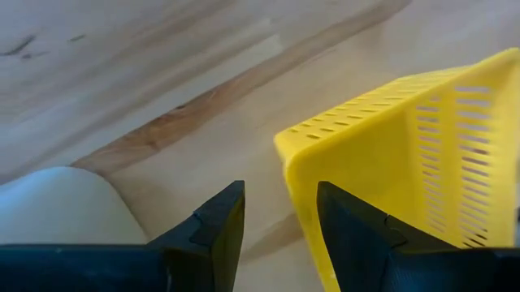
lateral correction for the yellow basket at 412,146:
right
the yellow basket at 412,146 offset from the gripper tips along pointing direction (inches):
2.8
